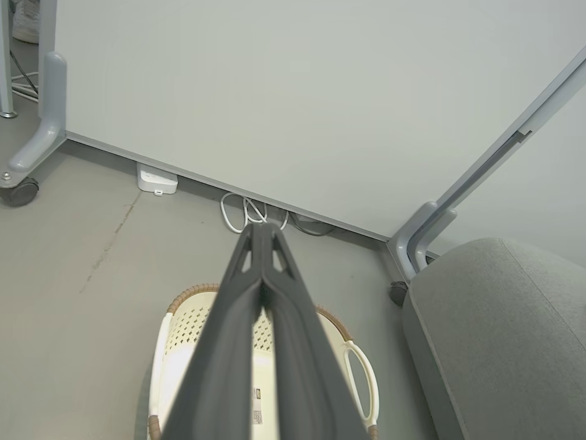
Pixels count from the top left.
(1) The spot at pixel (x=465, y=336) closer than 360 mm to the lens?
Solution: No
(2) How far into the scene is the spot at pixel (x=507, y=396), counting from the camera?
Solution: The distance between the lens and the spot at pixel (x=507, y=396) is 464 mm.
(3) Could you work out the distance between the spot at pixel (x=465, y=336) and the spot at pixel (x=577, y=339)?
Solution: In the real scene, the spot at pixel (x=465, y=336) and the spot at pixel (x=577, y=339) are separated by 156 mm, point to point.
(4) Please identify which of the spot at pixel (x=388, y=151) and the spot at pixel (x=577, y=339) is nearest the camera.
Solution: Out of the spot at pixel (x=388, y=151) and the spot at pixel (x=577, y=339), closest to the camera is the spot at pixel (x=577, y=339).
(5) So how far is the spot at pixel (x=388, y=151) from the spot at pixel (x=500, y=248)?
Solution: From the spot at pixel (x=388, y=151) to the spot at pixel (x=500, y=248) it is 305 mm.
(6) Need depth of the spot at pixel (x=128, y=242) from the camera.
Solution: The depth at the spot at pixel (x=128, y=242) is 588 mm.
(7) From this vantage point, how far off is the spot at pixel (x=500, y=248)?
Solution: From the lens, the spot at pixel (x=500, y=248) is about 598 mm away.
